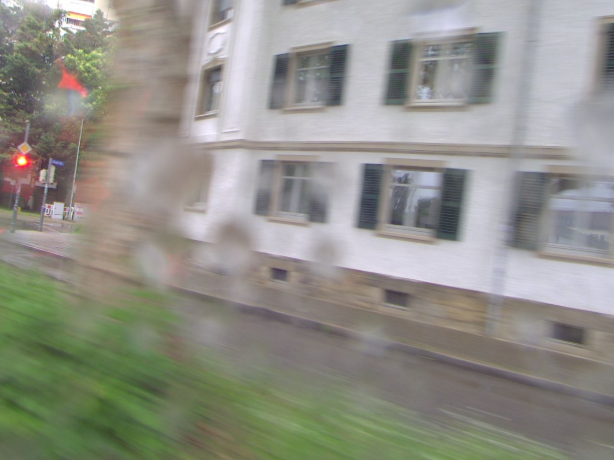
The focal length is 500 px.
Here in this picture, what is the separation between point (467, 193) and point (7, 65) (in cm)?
4674

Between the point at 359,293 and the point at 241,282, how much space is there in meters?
3.49

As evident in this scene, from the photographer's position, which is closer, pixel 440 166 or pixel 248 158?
pixel 440 166

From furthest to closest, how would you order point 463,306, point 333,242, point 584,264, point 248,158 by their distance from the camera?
point 248,158, point 333,242, point 463,306, point 584,264

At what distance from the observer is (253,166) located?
14.5 metres

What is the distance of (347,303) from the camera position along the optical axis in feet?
40.2

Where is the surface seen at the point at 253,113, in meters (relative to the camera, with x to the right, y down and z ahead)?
(-1.56, -3.28, 14.58)

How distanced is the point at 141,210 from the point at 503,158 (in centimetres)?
933

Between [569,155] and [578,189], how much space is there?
36.0 inches

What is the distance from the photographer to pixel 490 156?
35.7 ft

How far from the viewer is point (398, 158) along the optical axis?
11.9 m

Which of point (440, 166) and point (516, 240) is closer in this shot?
point (516, 240)

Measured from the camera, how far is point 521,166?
1061 cm

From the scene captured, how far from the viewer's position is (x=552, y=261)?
1023cm

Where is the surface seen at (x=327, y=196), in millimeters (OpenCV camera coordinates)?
(496, -826, 12843)

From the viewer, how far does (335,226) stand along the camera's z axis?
12.7 metres

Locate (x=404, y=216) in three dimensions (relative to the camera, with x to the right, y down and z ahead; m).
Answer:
(2.37, -0.33, 12.38)

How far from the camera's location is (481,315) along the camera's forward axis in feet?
35.3

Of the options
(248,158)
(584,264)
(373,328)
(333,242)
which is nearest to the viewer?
(584,264)

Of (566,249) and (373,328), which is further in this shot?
(373,328)

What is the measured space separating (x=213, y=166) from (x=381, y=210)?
6.10 metres

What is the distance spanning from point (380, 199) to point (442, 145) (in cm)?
184

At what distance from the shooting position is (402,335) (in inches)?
453
